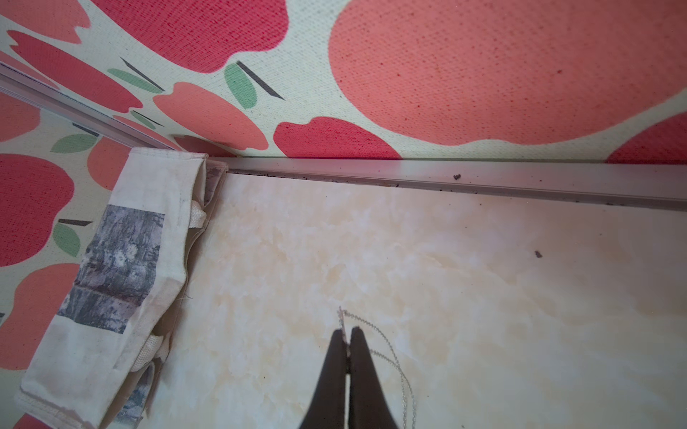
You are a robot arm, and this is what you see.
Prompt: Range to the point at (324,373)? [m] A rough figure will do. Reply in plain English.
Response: Estimated at 0.07 m.

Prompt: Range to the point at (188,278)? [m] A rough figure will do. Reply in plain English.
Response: Estimated at 0.36 m.

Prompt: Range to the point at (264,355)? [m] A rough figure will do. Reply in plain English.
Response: Estimated at 0.24 m.

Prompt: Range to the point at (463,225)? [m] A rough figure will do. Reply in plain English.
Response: Estimated at 0.18 m.

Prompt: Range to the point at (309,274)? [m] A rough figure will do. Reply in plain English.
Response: Estimated at 0.24 m.

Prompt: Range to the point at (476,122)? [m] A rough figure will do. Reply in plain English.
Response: Estimated at 0.18 m.

